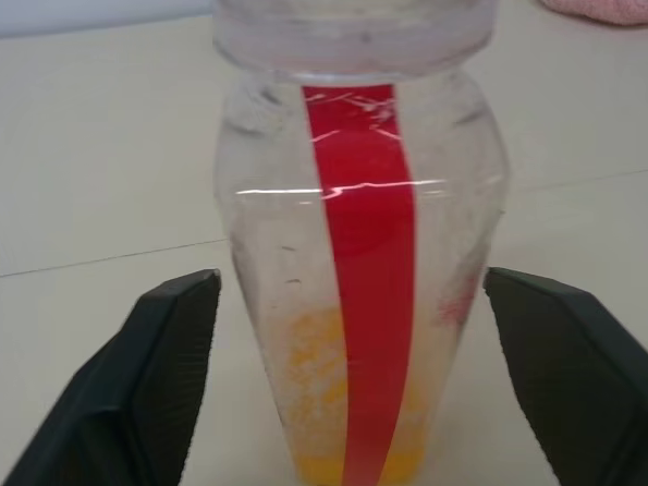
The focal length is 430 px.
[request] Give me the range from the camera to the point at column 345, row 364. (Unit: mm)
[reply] around 86 mm
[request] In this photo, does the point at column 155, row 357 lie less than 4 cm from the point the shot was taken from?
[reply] no
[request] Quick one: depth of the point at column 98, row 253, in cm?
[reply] around 22.5 cm
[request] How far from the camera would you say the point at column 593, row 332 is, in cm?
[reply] around 6.7 cm
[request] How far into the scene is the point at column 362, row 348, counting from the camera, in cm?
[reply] around 7.8 cm
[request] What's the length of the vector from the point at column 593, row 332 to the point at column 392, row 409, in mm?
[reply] around 41 mm
